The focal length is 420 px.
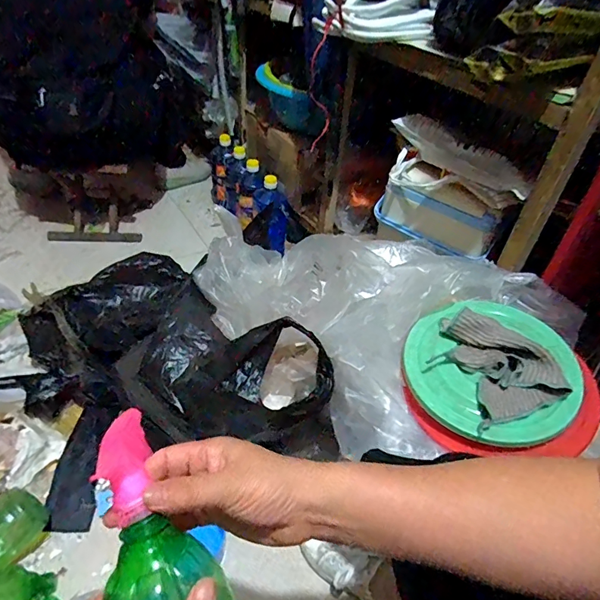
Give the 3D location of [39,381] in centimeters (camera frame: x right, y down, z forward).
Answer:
(-56.1, 17.6, 91.0)

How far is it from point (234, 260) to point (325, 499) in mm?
468

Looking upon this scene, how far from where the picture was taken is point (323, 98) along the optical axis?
102.7 centimetres

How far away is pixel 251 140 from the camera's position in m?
1.478

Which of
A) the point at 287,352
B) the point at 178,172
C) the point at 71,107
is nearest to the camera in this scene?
the point at 287,352

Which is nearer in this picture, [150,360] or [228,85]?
[150,360]

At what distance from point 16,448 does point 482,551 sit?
0.822 metres

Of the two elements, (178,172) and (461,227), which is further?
(178,172)

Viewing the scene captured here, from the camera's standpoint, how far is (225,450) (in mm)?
307

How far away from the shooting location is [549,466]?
30.6 cm

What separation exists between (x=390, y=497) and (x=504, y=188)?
63.0 centimetres

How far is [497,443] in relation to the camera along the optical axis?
0.507 metres

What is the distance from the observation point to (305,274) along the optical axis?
2.060 feet

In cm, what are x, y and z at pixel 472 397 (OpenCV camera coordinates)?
(22.0, 12.4, 53.6)

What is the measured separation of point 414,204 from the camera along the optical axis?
89.6cm

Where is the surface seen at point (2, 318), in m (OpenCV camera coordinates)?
(-0.729, 0.046, 1.036)

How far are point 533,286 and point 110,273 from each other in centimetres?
99.6

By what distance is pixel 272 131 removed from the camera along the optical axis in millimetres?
1236

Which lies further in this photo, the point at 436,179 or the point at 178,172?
the point at 178,172

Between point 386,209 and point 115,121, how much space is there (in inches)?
40.87

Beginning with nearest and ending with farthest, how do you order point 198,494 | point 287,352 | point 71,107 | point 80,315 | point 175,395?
point 198,494
point 175,395
point 287,352
point 80,315
point 71,107

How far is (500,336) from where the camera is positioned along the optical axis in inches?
22.02

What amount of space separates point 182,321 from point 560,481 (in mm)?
517
